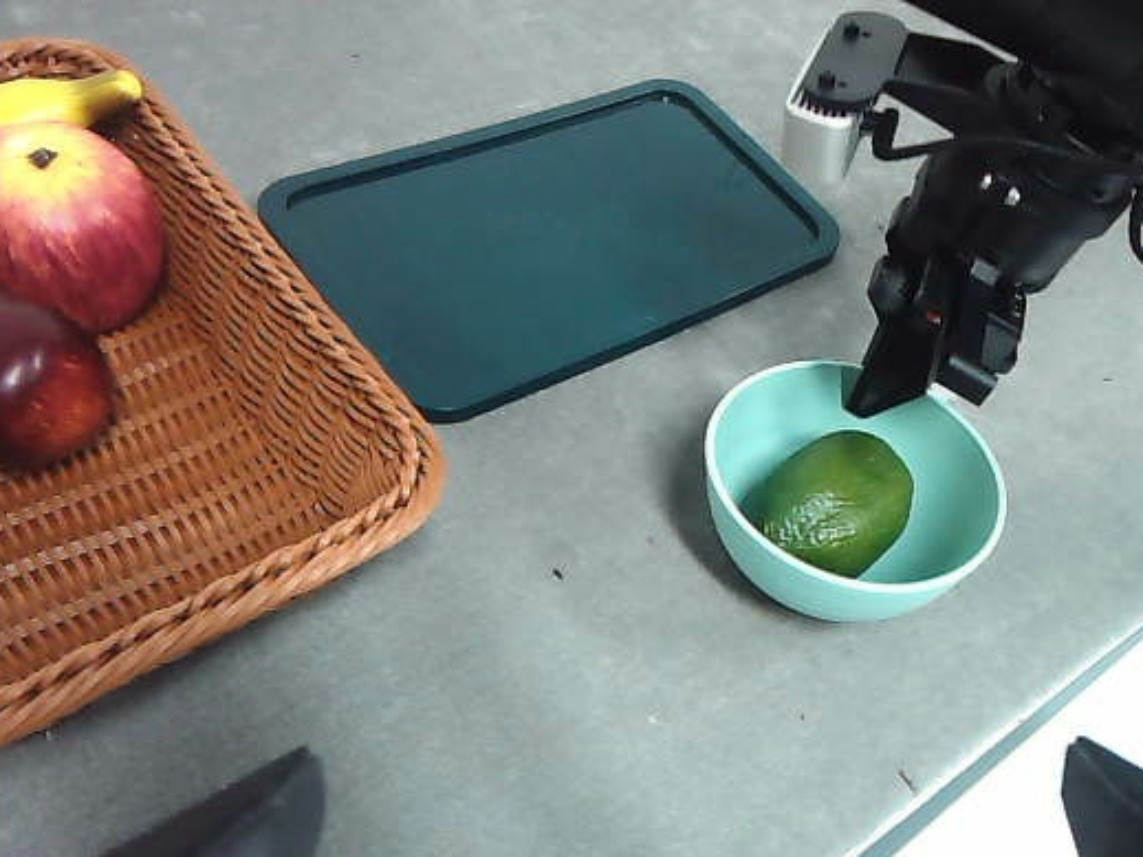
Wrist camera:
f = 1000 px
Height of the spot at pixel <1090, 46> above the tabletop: 0.209 m
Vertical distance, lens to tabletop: 0.350 m
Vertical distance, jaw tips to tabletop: 0.234 m
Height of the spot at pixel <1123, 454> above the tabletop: 0.000 m
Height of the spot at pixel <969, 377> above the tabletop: 0.099 m
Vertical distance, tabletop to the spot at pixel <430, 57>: 0.000 m
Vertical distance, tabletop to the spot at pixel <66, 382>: 0.058 m
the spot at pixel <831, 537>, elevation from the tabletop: 0.050 m
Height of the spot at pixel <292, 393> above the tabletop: 0.035 m
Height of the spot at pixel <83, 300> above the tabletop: 0.040 m
